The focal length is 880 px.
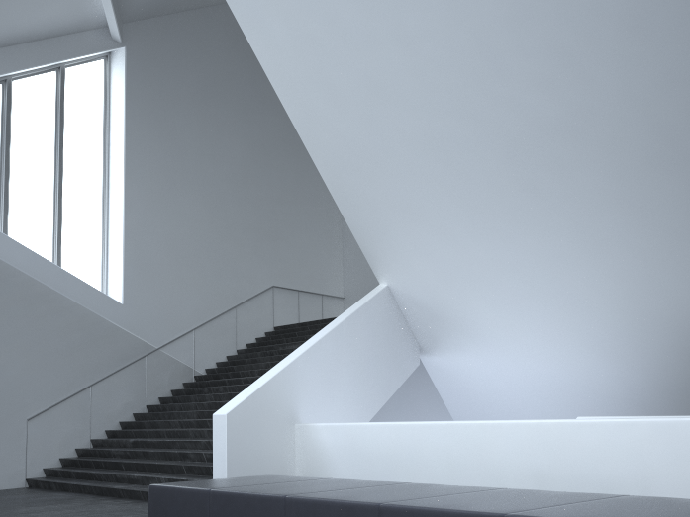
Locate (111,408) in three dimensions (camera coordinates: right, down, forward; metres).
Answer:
(-4.92, 3.17, 18.57)

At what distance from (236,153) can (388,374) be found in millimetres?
8714

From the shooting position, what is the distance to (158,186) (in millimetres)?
20538

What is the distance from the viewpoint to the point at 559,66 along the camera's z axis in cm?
991

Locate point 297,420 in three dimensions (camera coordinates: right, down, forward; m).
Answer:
(-0.73, 2.49, 13.42)

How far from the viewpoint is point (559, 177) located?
11373 mm

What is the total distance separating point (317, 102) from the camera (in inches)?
540

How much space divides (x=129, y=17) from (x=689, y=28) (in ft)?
48.0

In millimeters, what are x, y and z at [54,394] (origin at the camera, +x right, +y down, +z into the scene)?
(-5722, 2702, 17450)

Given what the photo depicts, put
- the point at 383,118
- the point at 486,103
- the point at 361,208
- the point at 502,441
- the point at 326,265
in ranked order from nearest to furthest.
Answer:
the point at 502,441 → the point at 486,103 → the point at 383,118 → the point at 361,208 → the point at 326,265

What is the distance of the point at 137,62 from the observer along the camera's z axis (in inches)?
805

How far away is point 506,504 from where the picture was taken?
234 inches

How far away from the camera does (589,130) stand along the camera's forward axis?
409 inches

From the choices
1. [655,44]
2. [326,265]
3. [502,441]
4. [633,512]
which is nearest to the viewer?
[633,512]

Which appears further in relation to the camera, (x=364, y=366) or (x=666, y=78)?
(x=364, y=366)

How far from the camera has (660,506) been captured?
555cm

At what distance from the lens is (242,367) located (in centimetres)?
1985

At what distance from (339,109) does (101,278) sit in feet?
27.7

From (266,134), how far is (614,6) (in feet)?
52.8

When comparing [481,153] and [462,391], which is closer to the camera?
[481,153]

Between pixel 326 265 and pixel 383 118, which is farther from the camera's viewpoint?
pixel 326 265

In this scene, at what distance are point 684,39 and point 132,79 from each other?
14354mm

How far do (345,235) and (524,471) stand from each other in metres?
17.1
